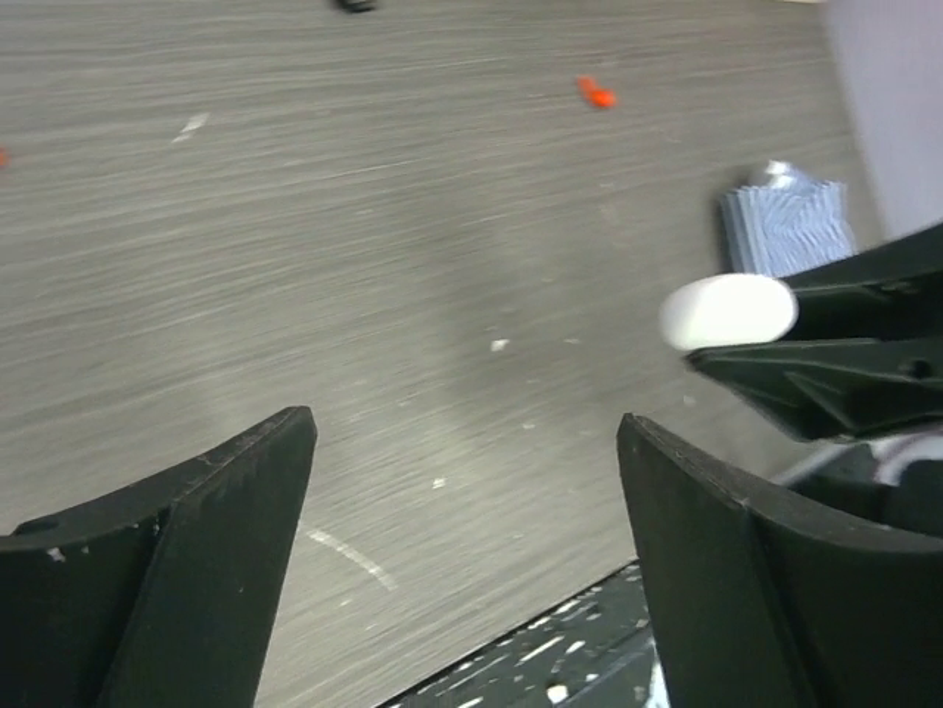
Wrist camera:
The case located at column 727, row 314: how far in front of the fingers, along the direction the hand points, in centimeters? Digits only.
7.1
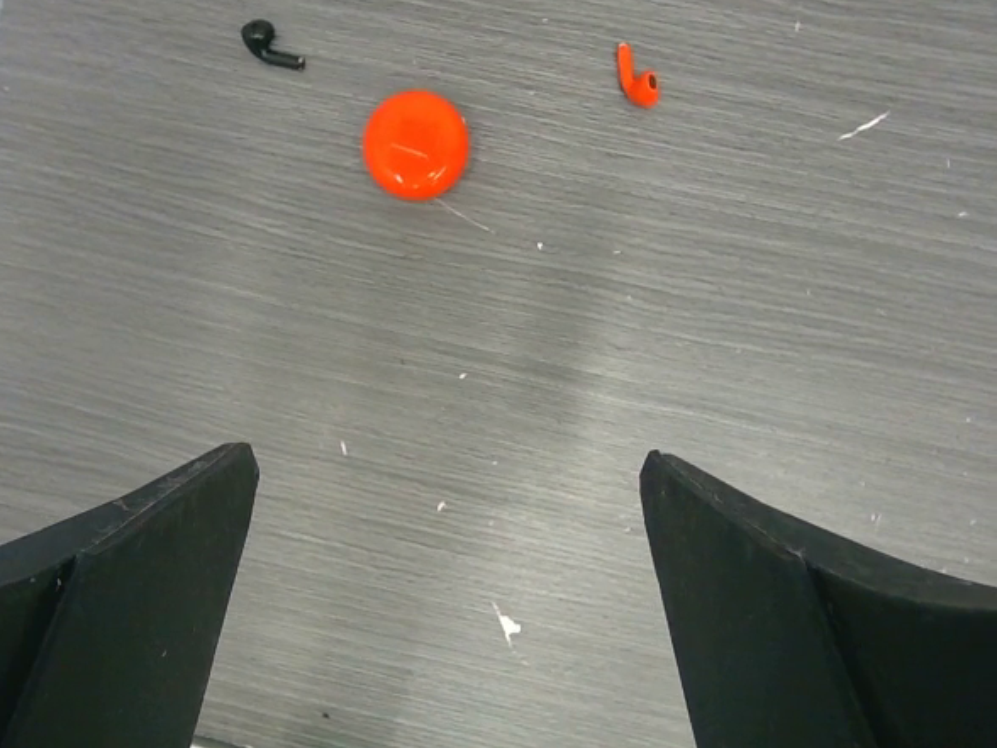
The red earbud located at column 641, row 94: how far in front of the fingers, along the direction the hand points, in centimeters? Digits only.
21.5
